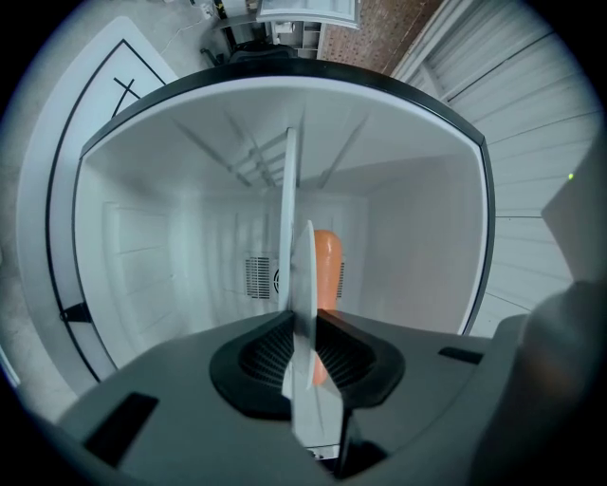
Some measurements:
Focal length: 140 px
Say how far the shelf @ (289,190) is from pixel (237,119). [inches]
Around 2.5 inches, point to point.

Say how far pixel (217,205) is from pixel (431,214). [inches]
Around 12.9 inches, point to point.

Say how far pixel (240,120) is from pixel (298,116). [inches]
Around 1.6 inches, point to point.

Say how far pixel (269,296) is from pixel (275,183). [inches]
Around 8.3 inches, point to point.

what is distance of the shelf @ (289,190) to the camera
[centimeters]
10.4 centimeters, roughly.

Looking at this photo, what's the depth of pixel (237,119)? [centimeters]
Approximately 7.4 centimeters.

